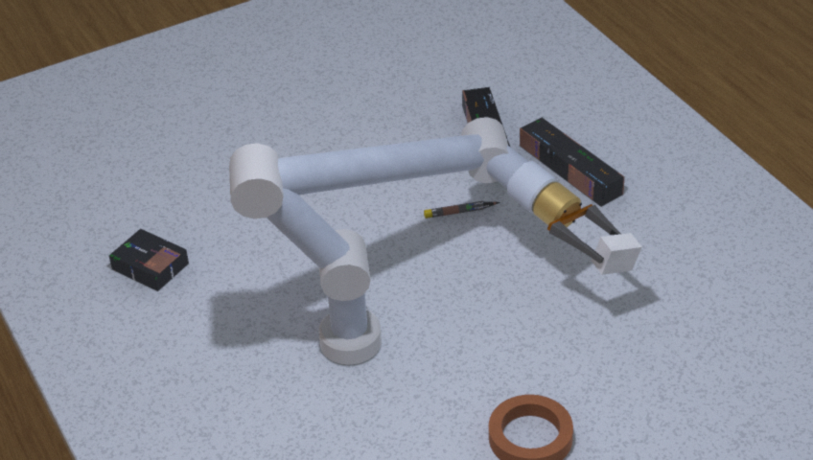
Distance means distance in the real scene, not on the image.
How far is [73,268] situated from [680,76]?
2186mm

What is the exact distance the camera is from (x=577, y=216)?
6.924 feet

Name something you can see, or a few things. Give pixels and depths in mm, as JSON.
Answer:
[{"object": "block", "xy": [617, 253], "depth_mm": 2039}]

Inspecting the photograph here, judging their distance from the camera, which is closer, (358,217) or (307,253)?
(307,253)

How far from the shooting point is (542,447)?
193.6cm

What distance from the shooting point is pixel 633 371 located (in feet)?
6.759

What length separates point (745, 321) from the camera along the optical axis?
212.2cm

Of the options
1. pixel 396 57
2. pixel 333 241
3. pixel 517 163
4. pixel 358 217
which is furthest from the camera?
pixel 396 57

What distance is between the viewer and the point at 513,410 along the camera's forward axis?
199.1cm

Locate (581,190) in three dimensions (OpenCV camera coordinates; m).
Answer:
(0.271, -0.062, 2.343)

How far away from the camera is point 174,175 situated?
95.21 inches

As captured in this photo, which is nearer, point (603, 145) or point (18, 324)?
point (18, 324)

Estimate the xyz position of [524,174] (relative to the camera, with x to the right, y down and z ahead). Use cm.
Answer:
(16.6, -7.7, 211.7)

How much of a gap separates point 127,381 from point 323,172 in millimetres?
418

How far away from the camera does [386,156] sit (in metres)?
2.026

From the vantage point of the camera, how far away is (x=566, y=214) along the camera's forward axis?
209.5cm

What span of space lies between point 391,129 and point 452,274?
0.364 meters

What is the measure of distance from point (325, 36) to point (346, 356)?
2.659 ft
